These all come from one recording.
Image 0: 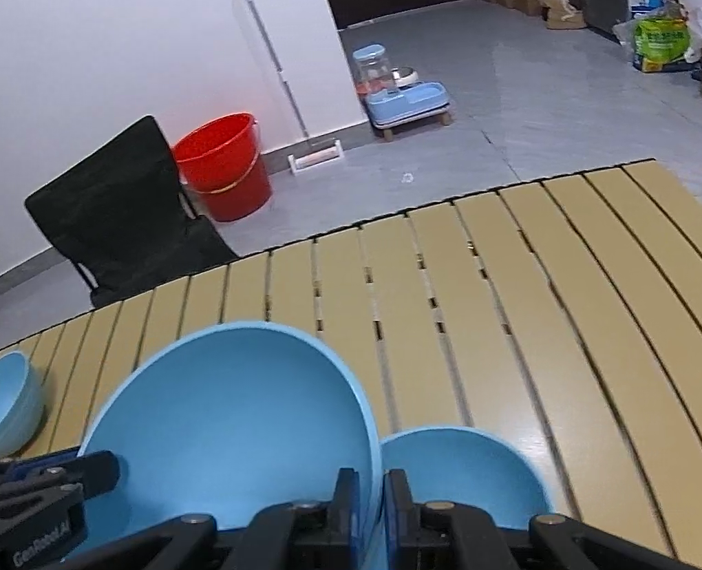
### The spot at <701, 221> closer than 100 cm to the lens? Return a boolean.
True

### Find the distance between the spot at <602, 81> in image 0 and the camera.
191.3 cm.

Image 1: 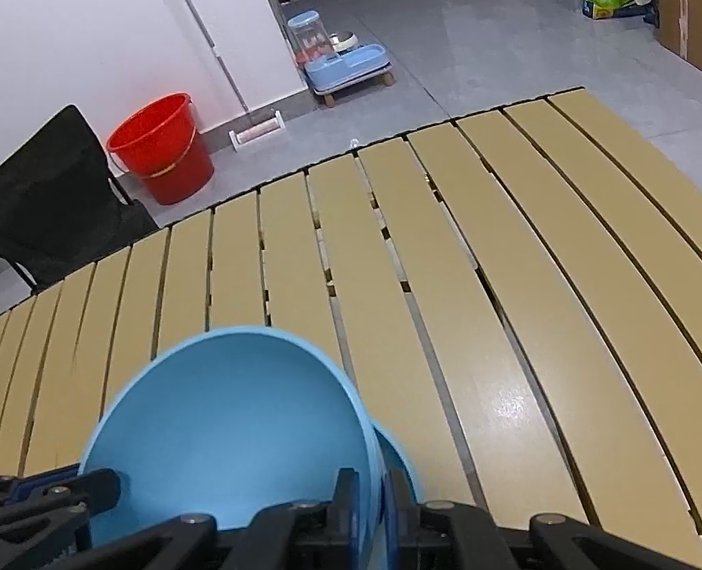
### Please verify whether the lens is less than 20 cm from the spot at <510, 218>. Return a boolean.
False

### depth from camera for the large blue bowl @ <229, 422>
20.8 cm.

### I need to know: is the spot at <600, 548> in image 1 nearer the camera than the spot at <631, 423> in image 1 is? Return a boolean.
True

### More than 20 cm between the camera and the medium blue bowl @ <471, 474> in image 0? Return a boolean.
True

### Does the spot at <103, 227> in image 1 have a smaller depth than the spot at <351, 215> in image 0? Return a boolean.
True

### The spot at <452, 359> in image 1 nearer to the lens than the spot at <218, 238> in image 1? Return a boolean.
True

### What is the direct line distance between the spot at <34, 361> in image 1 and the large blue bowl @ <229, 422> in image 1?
45.4 cm.

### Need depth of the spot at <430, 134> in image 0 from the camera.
184.1 cm.

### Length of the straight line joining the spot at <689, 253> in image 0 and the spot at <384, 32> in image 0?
321.7 cm.

